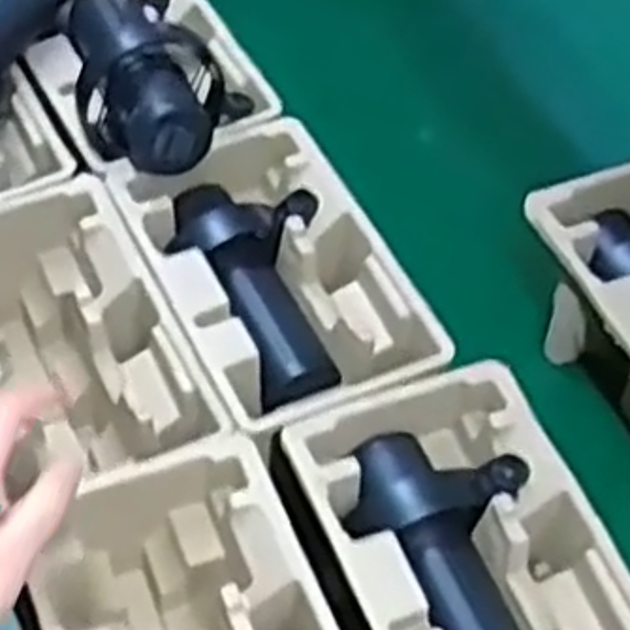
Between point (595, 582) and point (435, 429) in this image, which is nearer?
point (595, 582)

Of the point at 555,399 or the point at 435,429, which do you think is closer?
the point at 435,429

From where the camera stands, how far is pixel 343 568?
634 millimetres

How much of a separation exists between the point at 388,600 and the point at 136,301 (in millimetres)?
252

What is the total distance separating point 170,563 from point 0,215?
25.8 centimetres

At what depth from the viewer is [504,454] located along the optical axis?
69.0 cm

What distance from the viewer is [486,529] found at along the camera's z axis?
67.7cm

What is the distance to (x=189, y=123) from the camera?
0.768 m

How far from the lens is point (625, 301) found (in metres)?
0.769

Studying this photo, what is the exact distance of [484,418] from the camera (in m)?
0.722

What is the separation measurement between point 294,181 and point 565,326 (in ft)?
0.718

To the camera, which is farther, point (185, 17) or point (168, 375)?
point (185, 17)

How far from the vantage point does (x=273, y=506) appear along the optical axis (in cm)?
64.1

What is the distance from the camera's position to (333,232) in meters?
0.801

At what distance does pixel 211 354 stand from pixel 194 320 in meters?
0.028

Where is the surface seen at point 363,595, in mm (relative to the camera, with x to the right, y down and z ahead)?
(26, 149, 622)

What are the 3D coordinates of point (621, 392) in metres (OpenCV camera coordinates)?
(0.210, 0.054, 0.836)

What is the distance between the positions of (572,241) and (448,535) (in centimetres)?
22.9

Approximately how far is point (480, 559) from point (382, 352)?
147 mm

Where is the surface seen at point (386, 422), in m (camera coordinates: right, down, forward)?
(0.042, 0.065, 0.711)

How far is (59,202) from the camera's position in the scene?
0.797 meters

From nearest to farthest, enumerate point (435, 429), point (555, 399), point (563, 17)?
point (435, 429), point (555, 399), point (563, 17)

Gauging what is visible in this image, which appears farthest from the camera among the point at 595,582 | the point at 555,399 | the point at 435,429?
the point at 555,399
